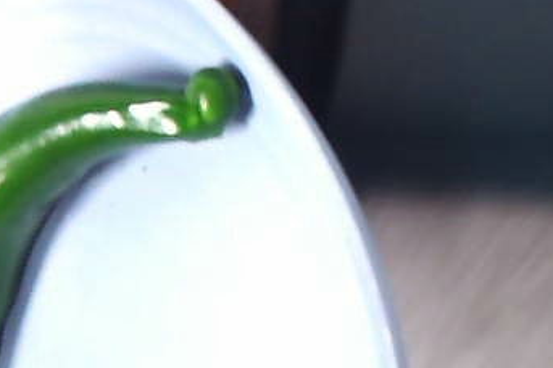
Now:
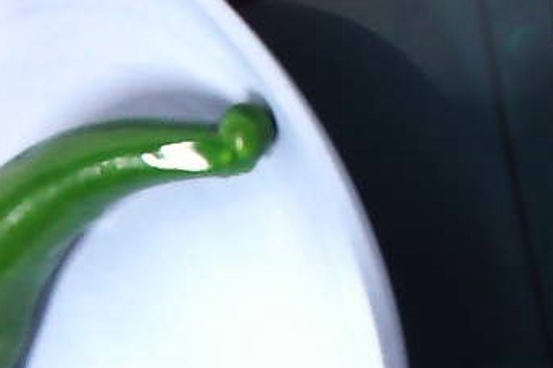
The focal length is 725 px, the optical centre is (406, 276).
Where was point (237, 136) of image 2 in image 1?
moved
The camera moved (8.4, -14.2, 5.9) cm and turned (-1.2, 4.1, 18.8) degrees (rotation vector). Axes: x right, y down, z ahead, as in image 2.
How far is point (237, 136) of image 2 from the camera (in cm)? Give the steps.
Same point in image 1: it moved, so can't triangulate
Depth ≈ 14.2 cm
